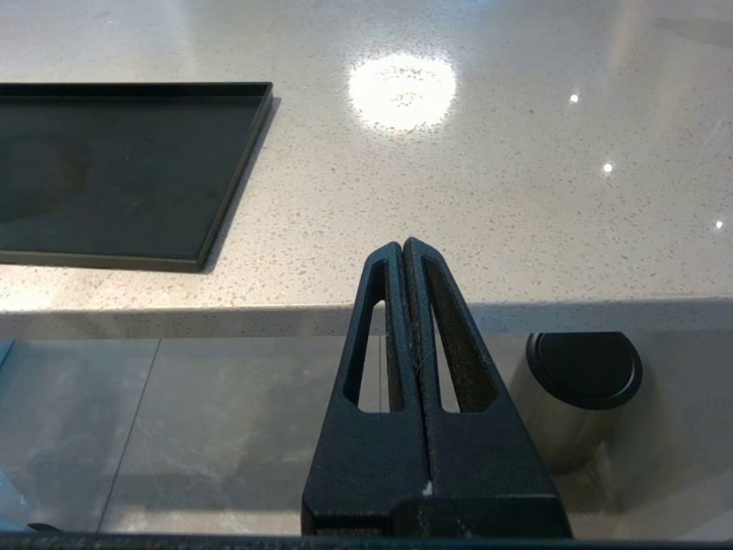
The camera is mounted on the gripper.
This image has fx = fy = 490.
Operator: Give the depth of pixel 314,42 relative to the camera. [cm] A rough figure will do. Leave out the unit.
Robot: 55
Operator: What is the true 3D distance from the black lid located at 579,389 to pixel 256,309 in cm? A rough figure will do. Leave out the unit.
Robot: 64
Operator: Give the depth of the black lid located at 579,389 relative to the camera. [cm] A rough figure will do. Leave out the unit.
Robot: 78
Operator: depth from camera for pixel 256,309
[cm] A rough figure will do. Leave out the unit.
Robot: 32
Operator: distance from camera to pixel 273,294 in cm? A rough figure will do. Leave out the unit.
Robot: 32
Operator: How far away does pixel 71,192 sit from the point where this was shot in cm? A rough figure will do. Leave out the unit.
Robot: 40
Operator: is pixel 20,459 behind pixel 56,102 depth-wise
(yes/no)
Robot: yes
